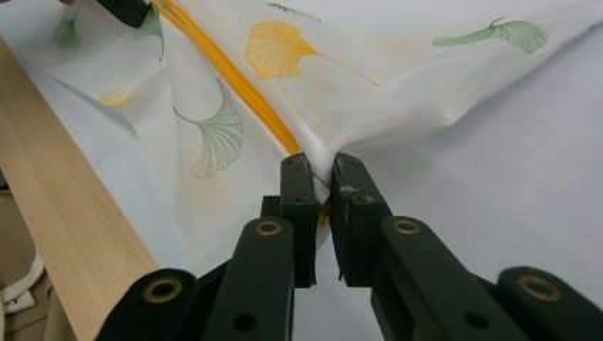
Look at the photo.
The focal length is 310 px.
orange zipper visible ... yes
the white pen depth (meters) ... no white pen in this image
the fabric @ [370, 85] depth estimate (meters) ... 0.152
